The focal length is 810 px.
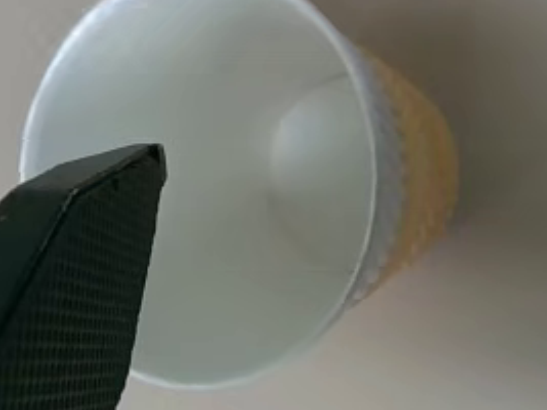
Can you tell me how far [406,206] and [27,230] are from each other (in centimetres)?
9.0

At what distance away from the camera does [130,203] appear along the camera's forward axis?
0.095 m

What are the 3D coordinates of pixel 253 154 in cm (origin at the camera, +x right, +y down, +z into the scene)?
(-0.5, -1.3, 20.7)

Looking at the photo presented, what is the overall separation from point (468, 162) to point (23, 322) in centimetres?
15.3

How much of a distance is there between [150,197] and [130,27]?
6.1 centimetres

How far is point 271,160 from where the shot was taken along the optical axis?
21.3 cm

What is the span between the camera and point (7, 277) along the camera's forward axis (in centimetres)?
7.0

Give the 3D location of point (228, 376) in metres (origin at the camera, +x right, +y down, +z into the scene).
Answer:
(-0.007, 0.028, 0.139)

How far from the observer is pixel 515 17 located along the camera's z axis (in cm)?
19.5

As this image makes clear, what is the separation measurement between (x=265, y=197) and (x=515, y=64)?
0.236 ft

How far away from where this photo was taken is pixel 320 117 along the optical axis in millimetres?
207

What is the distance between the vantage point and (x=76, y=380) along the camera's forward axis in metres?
0.079

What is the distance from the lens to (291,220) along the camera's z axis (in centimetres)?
21.2

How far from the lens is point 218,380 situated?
138mm

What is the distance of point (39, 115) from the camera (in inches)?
5.98

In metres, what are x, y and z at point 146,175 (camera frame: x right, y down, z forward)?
(-0.015, -0.004, 0.101)
